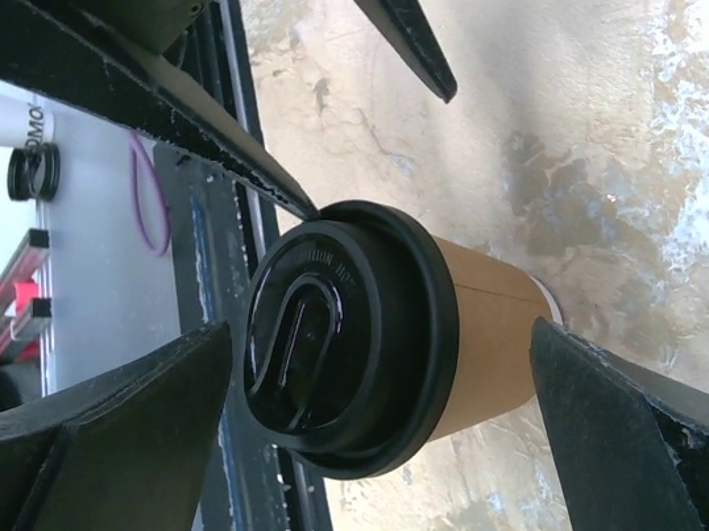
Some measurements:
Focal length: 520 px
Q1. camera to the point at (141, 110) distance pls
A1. ~134 millimetres

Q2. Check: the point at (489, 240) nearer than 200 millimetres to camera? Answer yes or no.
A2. No

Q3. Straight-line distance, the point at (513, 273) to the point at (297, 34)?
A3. ~255 millimetres

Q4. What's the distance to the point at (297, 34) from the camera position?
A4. ~366 millimetres

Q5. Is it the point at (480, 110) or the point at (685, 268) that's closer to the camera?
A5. The point at (685, 268)

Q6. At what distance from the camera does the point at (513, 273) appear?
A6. ~200 millimetres

